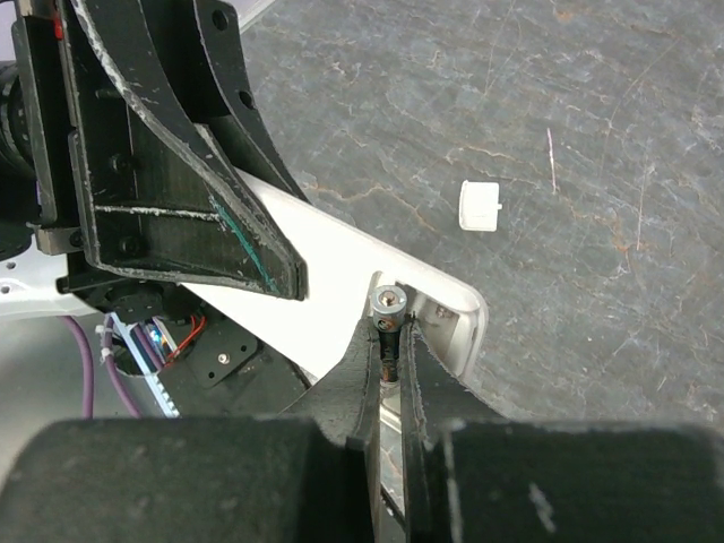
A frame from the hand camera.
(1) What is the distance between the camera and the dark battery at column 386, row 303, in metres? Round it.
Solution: The dark battery at column 386, row 303 is at a depth of 0.13 m.
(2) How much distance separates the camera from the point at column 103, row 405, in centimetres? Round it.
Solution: The point at column 103, row 405 is at a depth of 50 cm.
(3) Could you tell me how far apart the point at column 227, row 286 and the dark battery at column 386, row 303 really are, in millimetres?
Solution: In the real scene, the point at column 227, row 286 and the dark battery at column 386, row 303 are separated by 65 mm, point to point.
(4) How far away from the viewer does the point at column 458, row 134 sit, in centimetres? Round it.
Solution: In this image, the depth of the point at column 458, row 134 is roughly 49 cm.
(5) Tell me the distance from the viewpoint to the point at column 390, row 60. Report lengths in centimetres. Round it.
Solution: Measured from the camera, the point at column 390, row 60 is 53 cm away.
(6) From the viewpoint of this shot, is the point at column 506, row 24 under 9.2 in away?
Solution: No
